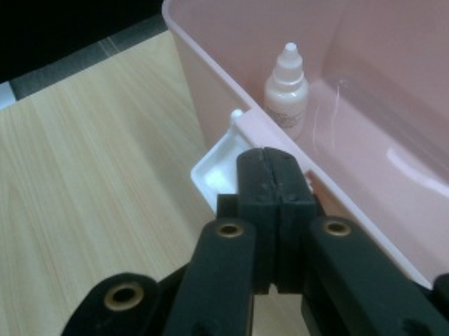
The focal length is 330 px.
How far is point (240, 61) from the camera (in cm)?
23.1
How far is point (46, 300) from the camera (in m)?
0.214
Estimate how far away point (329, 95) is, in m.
0.286
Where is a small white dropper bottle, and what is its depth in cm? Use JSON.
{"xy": [286, 87], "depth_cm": 21.7}
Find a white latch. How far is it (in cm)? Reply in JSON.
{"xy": [216, 170], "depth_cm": 13.6}
